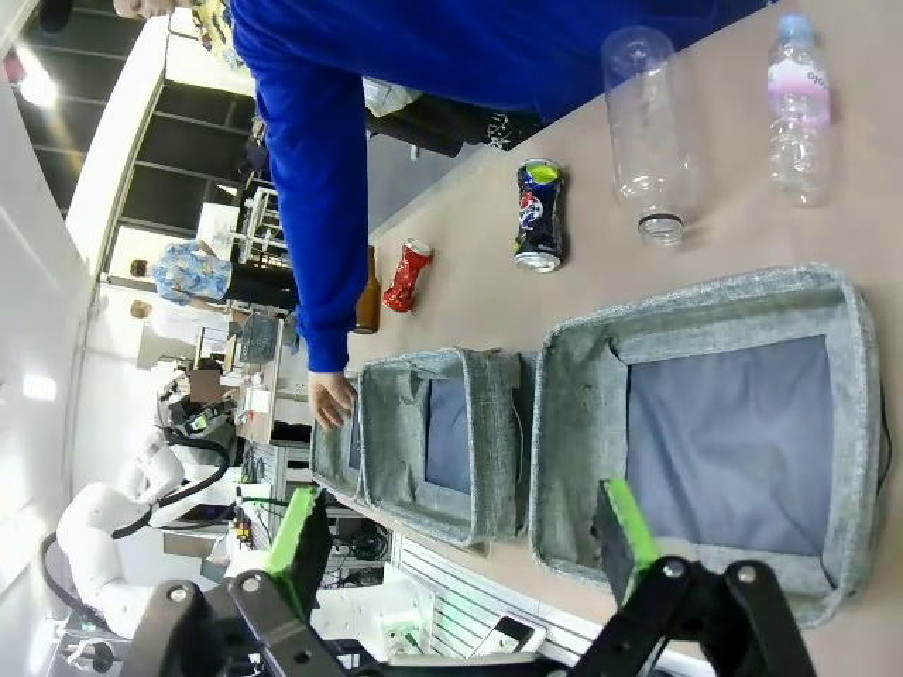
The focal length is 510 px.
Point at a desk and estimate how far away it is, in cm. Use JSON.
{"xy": [593, 281], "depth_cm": 53.3}
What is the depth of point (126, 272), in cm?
522.8
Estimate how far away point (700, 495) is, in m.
0.377
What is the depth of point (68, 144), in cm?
419.1
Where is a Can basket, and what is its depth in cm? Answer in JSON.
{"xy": [706, 306], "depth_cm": 35.2}
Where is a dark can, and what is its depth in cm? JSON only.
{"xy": [539, 213], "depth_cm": 56.5}
